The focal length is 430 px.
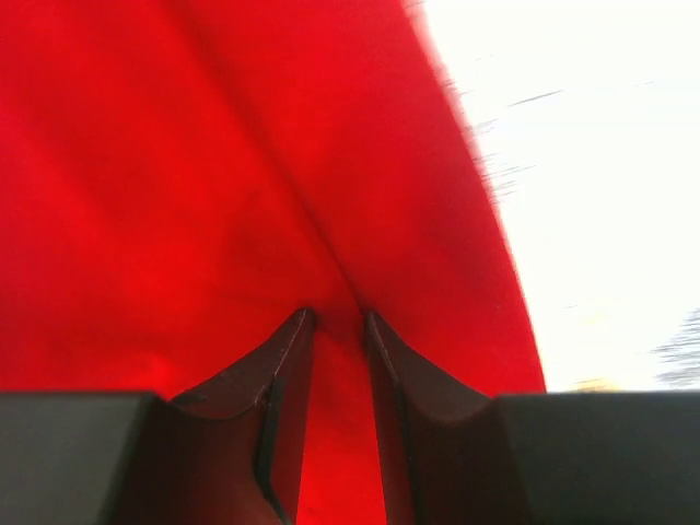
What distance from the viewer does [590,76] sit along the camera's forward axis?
4.55 inches

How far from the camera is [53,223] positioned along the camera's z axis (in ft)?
0.452

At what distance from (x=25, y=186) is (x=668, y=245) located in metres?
0.206

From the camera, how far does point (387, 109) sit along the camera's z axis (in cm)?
11.9

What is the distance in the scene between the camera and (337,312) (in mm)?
148

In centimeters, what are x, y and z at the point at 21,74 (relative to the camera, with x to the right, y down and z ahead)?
(-8.9, -5.3, 11.8)

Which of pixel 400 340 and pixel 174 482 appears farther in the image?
pixel 400 340

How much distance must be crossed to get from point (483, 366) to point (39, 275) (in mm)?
160

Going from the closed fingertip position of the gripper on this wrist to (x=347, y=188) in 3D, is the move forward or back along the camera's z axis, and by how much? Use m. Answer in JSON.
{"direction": "back", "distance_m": 0.020}

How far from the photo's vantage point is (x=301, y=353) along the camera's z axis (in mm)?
100

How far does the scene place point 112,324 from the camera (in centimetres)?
15.4

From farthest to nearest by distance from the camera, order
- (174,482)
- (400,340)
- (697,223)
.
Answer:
1. (697,223)
2. (400,340)
3. (174,482)

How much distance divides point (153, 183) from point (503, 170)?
4.17 inches

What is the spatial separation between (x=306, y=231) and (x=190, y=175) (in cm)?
3.9

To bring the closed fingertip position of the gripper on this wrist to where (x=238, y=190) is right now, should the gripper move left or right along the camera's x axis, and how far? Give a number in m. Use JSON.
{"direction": "left", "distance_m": 0.029}

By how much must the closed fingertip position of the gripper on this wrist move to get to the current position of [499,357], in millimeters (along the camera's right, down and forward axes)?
(59, 15, 6)

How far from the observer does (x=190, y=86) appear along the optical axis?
0.385ft

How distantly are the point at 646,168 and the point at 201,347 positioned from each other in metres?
0.157

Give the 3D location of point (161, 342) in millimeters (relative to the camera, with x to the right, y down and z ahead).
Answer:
(-66, 28, 157)

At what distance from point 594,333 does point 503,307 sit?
38 mm

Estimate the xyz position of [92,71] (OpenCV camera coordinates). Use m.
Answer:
(-0.069, -0.054, 0.117)

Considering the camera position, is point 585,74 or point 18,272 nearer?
point 585,74

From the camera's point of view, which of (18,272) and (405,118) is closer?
(405,118)

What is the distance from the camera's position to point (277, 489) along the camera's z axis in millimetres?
70

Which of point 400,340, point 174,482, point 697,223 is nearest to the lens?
point 174,482

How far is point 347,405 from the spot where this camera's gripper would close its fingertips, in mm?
39

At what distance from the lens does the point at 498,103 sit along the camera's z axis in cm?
11.9
